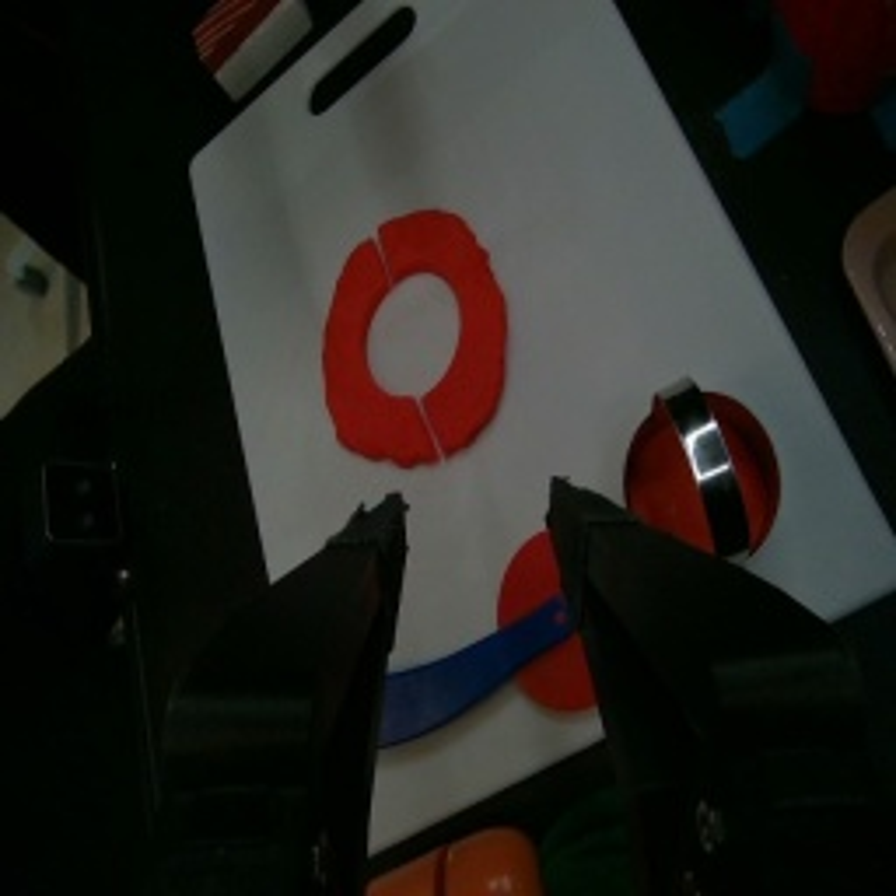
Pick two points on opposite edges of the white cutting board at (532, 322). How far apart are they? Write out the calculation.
True span ≈ 30.4 cm
Opposite edges: (231, 381), (753, 280)
Apparent span = √((753 - 231)² + (381 - 280)²) = 532 px
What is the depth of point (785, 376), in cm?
23.7
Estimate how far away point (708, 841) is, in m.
0.075
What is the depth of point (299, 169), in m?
0.376
